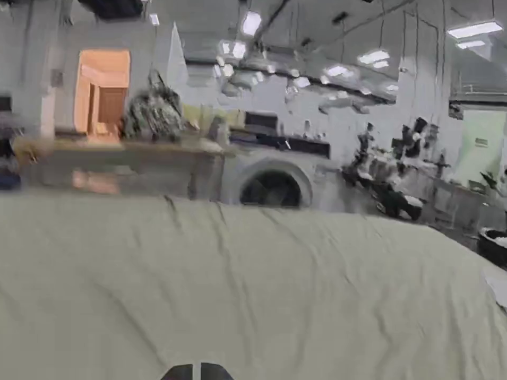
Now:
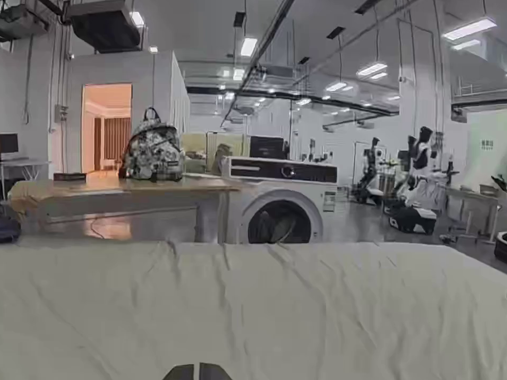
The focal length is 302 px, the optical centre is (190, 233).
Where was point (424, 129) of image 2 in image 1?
[420, 121]
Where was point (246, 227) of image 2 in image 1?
[239, 192]
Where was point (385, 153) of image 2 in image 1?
[378, 139]
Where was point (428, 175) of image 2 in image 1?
[419, 165]
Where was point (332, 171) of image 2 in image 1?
[326, 147]
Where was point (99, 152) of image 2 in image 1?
[91, 117]
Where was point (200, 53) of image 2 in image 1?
[202, 25]
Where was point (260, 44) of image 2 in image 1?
[263, 22]
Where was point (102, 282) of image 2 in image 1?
[105, 227]
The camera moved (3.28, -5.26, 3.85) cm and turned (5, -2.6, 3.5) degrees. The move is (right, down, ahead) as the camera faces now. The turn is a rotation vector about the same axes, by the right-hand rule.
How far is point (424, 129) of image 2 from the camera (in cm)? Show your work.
Same point in image 1: (420, 121)
Lens distortion: too large to triangulate
Depth by eye ≈ 337.7 cm
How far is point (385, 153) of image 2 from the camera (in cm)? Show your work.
Same point in image 1: (378, 139)
Lens distortion: too large to triangulate
Depth by eye ≈ 585.1 cm
